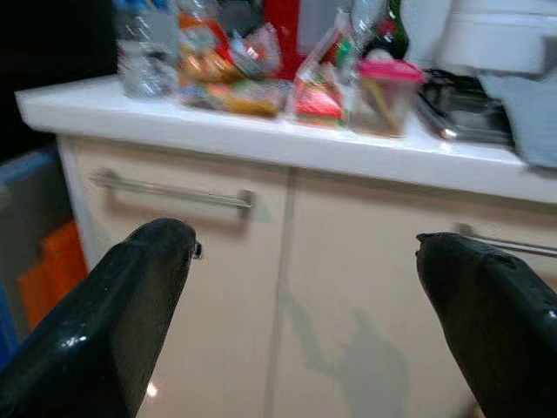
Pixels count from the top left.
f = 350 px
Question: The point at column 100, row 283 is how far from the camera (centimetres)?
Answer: Approx. 6 cm

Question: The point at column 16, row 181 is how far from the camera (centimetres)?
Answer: Approx. 43 cm

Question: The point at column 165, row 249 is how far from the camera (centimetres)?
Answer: Approx. 8 cm

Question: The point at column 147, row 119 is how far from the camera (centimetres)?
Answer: Approx. 38 cm

